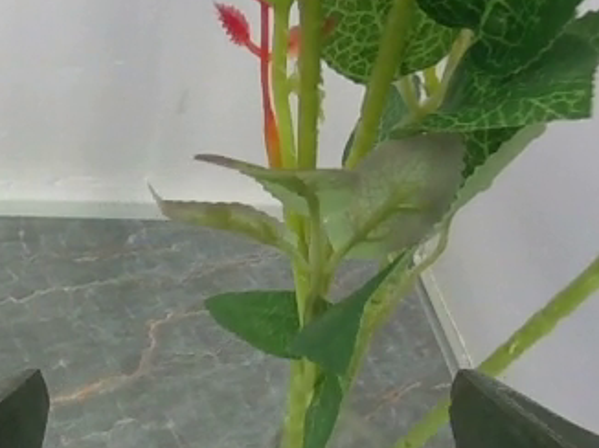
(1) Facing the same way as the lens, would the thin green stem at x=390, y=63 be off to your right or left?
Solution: right
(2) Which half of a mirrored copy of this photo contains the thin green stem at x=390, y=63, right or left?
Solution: left
